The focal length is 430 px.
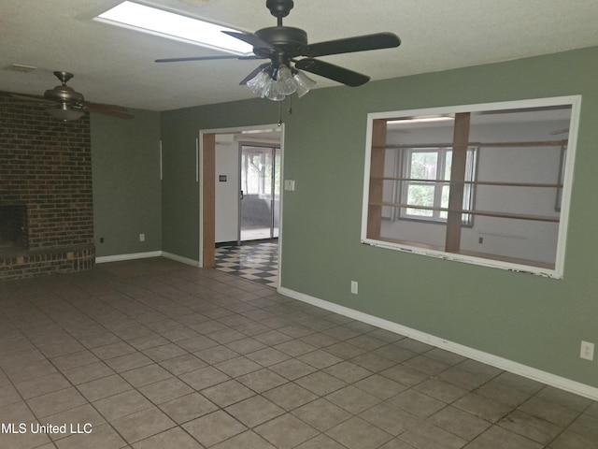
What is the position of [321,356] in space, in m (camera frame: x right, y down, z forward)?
(0.18, 1.01, 3.26)

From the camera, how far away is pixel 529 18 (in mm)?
2193

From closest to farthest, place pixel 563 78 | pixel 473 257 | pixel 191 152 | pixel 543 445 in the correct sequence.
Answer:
pixel 543 445 < pixel 563 78 < pixel 473 257 < pixel 191 152

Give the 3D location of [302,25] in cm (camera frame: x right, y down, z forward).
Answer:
(2, -114, 243)

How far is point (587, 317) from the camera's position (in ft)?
9.00

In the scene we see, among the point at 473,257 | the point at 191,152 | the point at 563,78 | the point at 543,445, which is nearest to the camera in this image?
the point at 543,445

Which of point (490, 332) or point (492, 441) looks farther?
point (490, 332)

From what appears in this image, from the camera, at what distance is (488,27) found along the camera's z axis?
2.35 m

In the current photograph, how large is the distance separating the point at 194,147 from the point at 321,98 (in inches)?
97.0

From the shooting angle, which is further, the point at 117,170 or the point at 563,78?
the point at 117,170

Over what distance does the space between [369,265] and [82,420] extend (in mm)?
2566

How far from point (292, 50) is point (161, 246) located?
555cm

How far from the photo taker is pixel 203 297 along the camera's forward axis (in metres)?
4.64

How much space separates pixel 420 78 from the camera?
349 cm

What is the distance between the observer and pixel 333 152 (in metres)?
4.18

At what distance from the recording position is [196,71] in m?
3.60

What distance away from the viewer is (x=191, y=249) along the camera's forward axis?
6.21 meters

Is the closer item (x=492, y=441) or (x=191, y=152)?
(x=492, y=441)

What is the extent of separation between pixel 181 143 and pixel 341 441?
16.5 ft

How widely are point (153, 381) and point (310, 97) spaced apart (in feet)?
9.78

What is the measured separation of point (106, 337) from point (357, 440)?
2.28 m

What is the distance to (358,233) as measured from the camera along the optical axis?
4.03 metres

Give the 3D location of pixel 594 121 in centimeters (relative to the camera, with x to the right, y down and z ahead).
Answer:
(184, -64, 265)
